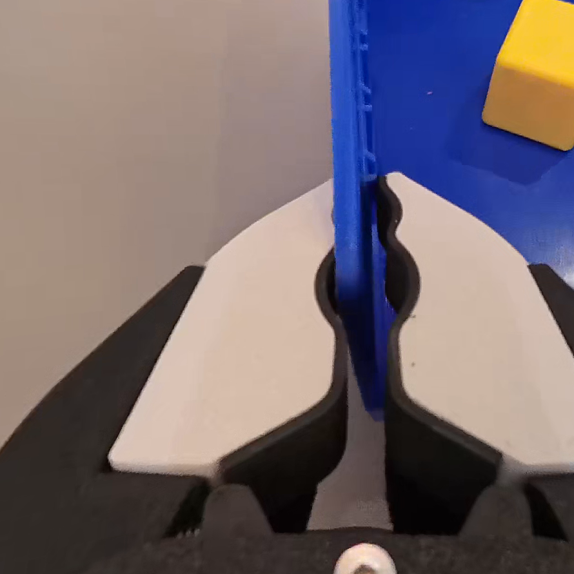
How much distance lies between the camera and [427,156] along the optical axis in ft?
0.71

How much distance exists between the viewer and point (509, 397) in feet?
0.23

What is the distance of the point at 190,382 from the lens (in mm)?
79

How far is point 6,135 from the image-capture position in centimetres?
25.7

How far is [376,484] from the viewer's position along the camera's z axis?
0.18 metres

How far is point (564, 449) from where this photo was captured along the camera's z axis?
0.205ft

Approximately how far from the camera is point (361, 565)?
0.179 feet

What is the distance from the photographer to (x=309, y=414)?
0.235ft
